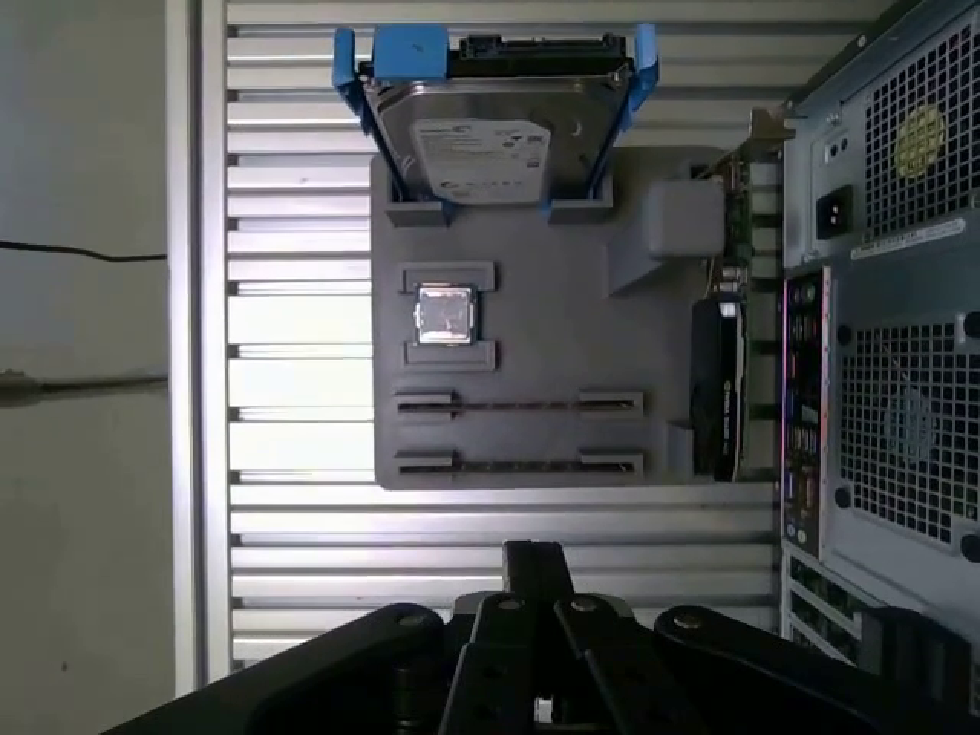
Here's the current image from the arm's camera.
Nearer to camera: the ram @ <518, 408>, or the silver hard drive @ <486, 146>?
I'd say the silver hard drive.
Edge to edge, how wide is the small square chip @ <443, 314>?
Maybe 34 mm.
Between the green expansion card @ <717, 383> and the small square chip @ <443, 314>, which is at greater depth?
The small square chip is the more distant one.
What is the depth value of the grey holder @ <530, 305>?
367 mm, roughly.
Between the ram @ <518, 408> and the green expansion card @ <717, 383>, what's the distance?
Around 118 mm, point to point.
